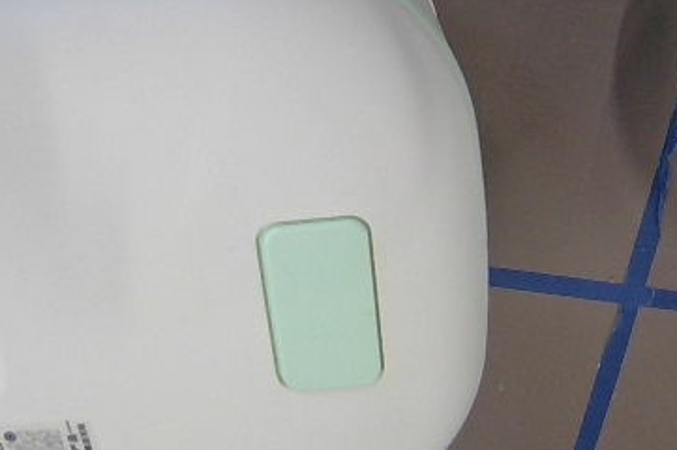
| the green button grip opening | 1.0 inches |
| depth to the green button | 7.7 inches |
